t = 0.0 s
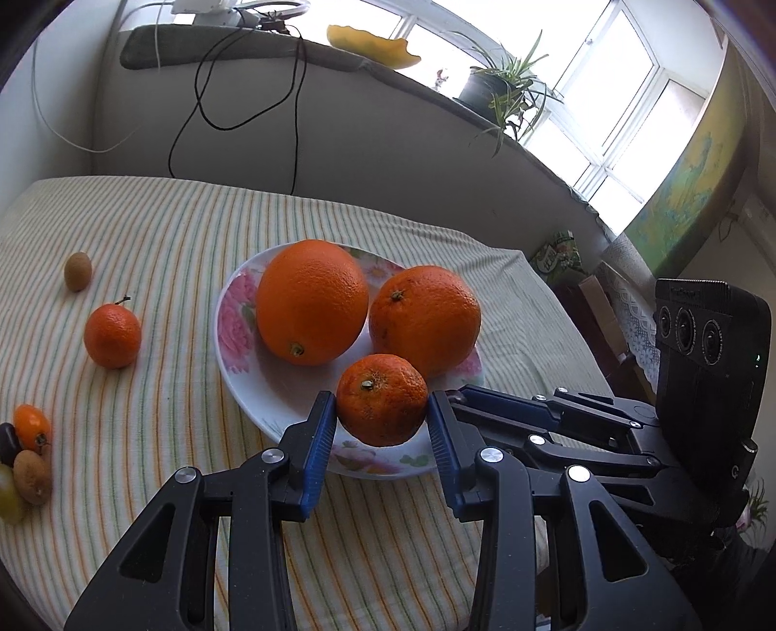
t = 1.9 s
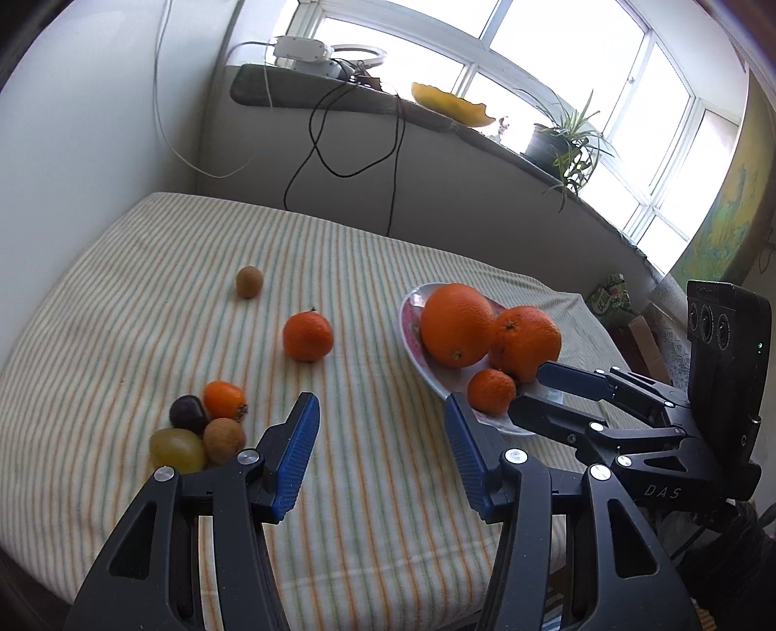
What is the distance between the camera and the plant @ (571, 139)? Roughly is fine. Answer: Approx. 50 centimetres.
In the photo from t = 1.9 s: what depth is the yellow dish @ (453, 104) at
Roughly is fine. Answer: Approx. 45 centimetres.
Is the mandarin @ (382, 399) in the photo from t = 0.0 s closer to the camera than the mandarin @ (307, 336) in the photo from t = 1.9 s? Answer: Yes.
